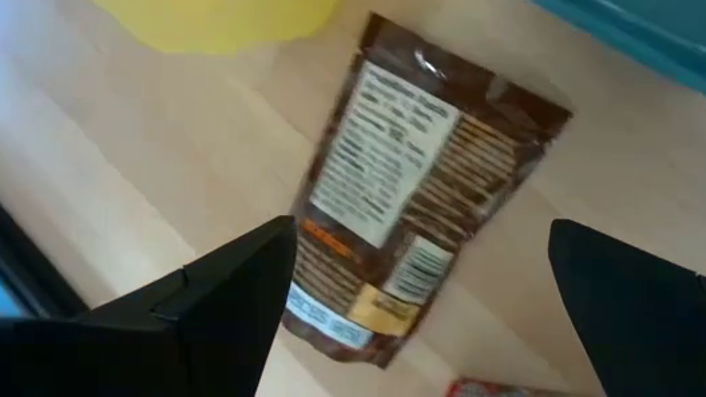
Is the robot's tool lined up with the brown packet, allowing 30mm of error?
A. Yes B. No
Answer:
A
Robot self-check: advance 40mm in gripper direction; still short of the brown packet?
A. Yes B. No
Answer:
A
